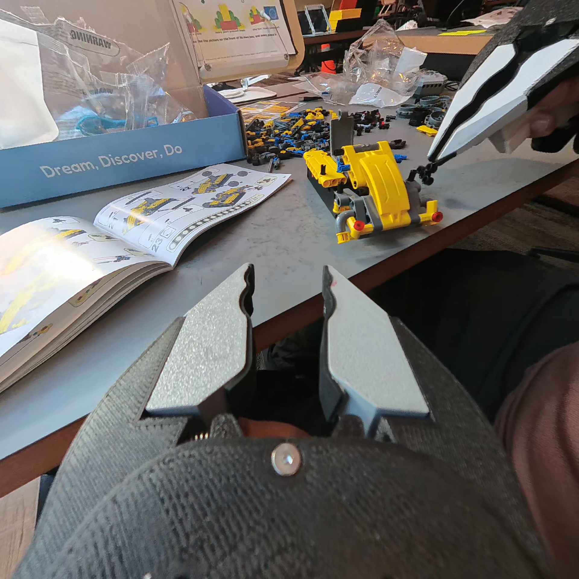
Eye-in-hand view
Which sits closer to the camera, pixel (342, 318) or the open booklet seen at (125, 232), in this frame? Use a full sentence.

In this photo, of pixel (342, 318) and the open booklet seen at (125, 232), the one closer to the camera is pixel (342, 318).

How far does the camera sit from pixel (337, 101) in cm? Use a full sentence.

The z-distance from the camera to pixel (337, 101) is 52.9 centimeters.

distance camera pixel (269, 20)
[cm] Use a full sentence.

Measured from the camera, pixel (269, 20) is 52.9 centimeters away.

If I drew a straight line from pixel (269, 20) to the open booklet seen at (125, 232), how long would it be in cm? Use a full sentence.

In the real scene, pixel (269, 20) and the open booklet seen at (125, 232) are separated by 62.2 centimeters, point to point.

